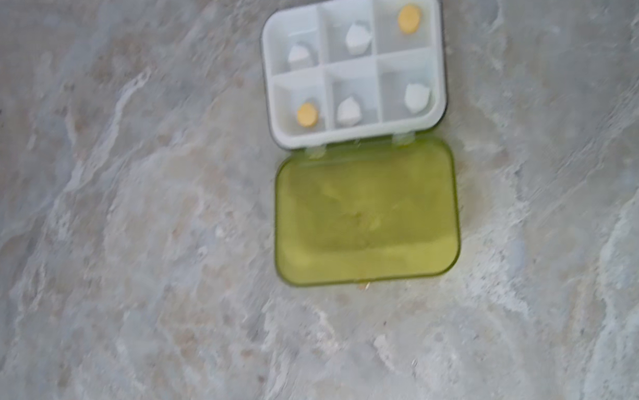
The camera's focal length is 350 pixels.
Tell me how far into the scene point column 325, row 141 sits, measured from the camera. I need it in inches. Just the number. 8.1
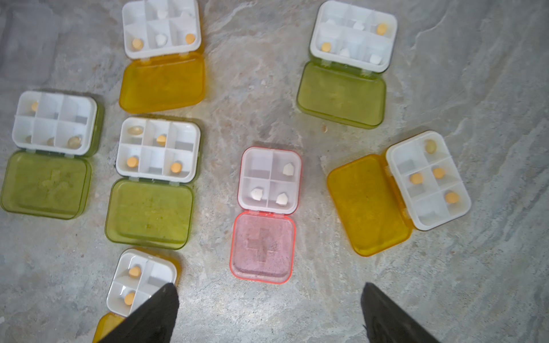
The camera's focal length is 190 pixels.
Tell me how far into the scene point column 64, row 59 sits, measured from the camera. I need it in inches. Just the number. 10.2
